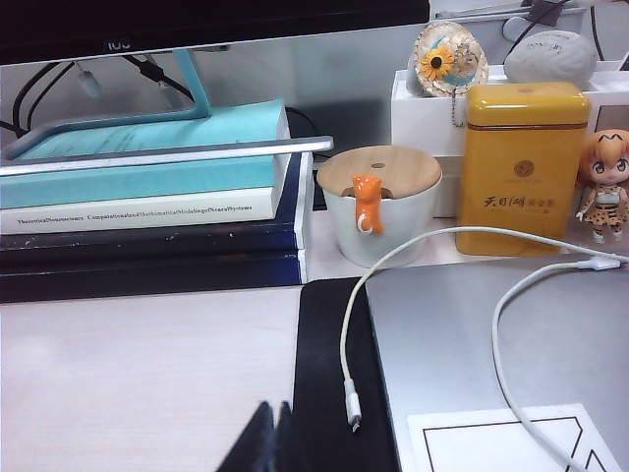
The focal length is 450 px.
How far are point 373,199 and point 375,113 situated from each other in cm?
29.1

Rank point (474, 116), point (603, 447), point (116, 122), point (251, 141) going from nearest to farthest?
1. point (603, 447)
2. point (474, 116)
3. point (251, 141)
4. point (116, 122)

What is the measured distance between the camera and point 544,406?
0.24m

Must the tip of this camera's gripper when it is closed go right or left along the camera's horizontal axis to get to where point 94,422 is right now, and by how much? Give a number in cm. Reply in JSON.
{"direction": "left", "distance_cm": 13.2}

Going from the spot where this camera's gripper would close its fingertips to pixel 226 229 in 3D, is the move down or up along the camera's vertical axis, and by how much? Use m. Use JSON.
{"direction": "up", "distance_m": 0.041}

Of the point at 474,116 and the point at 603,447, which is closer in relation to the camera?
the point at 603,447

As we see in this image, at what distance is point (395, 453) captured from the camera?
0.747 ft

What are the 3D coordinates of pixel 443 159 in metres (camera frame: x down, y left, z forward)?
(-0.068, -0.112, 0.407)

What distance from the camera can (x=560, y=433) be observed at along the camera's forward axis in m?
0.23

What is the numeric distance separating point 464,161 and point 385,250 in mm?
95

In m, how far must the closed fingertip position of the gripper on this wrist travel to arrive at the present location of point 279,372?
0.22

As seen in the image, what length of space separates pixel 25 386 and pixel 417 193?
31.0cm

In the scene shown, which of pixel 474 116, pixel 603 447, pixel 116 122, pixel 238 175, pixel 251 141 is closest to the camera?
pixel 603 447

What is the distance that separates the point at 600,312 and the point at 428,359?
125mm

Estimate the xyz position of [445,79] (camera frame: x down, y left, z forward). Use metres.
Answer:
(-0.133, -0.108, 0.385)

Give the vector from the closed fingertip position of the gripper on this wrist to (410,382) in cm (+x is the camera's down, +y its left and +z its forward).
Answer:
(4.9, -6.1, 16.5)

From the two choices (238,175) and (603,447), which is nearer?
(603,447)

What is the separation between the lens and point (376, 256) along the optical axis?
0.37 meters

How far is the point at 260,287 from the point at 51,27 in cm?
28.2

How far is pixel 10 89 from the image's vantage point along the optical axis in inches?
21.23

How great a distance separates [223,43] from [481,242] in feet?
0.92

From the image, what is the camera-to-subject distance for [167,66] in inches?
19.20

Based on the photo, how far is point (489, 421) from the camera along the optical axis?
23.5 cm

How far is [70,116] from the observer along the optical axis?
0.54 meters

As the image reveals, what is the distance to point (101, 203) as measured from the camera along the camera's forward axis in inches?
15.17

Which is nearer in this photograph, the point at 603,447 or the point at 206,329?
the point at 603,447

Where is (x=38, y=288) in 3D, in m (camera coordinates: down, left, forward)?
(0.046, 0.240, 0.384)
